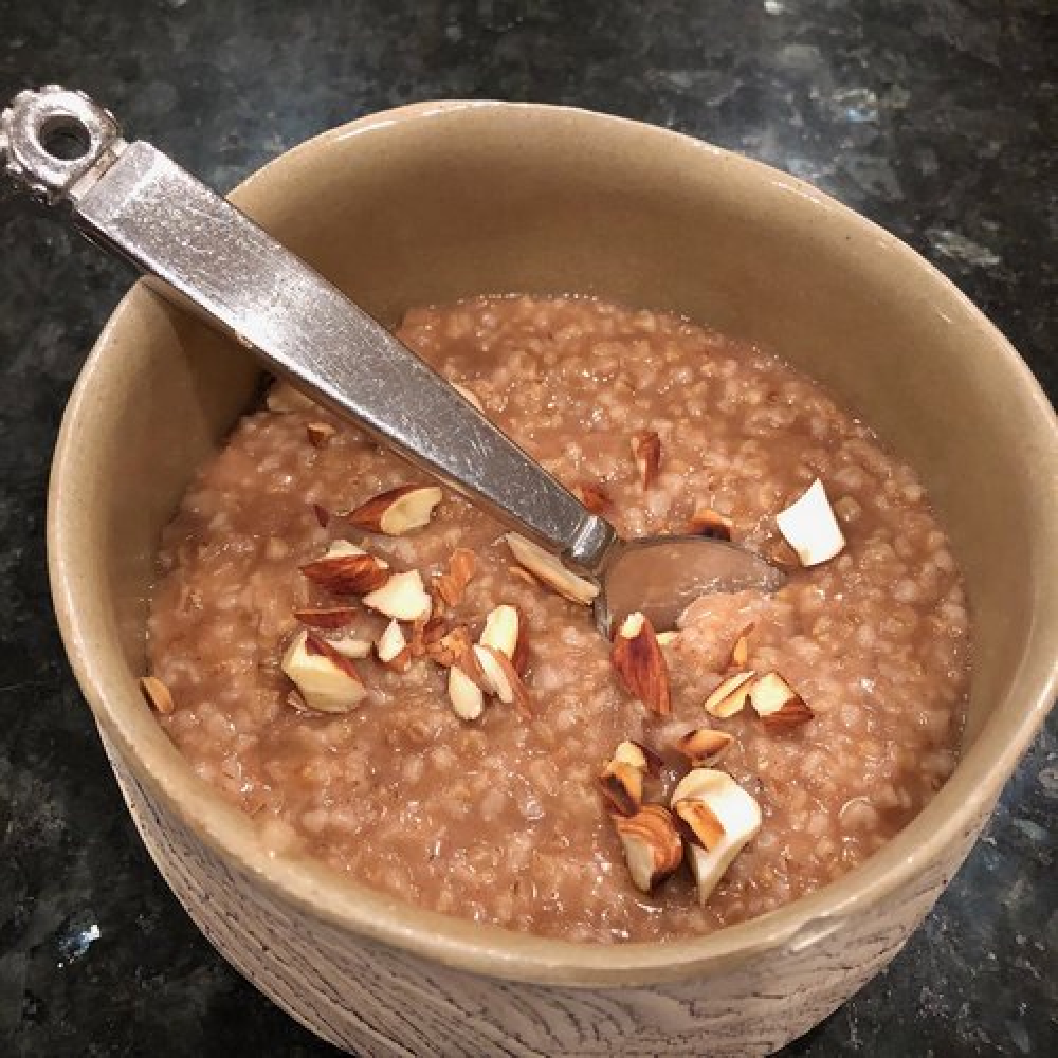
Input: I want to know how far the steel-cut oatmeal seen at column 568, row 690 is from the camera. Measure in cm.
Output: About 29 cm
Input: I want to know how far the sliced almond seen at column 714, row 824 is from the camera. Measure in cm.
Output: About 28 cm
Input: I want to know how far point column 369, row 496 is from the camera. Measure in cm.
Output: About 31 cm
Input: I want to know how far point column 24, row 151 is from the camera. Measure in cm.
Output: About 28 cm
